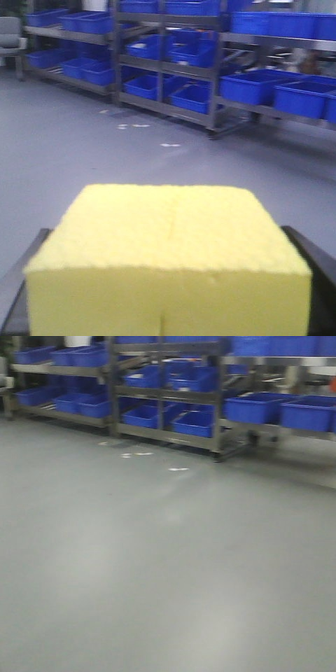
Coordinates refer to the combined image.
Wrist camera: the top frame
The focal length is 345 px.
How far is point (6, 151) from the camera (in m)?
2.610
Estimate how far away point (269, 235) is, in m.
0.089
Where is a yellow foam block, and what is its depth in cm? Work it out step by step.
Location: (169, 258)
Endpoints: (30, 260), (305, 260)
Span in the image = 305 - 30 = 275 px
Actual span ≈ 6.3 cm
Distance from the camera = focal length × actual span / span in the image = 345 × 6.3 / 275 = 7.9 cm
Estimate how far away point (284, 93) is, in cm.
234.1
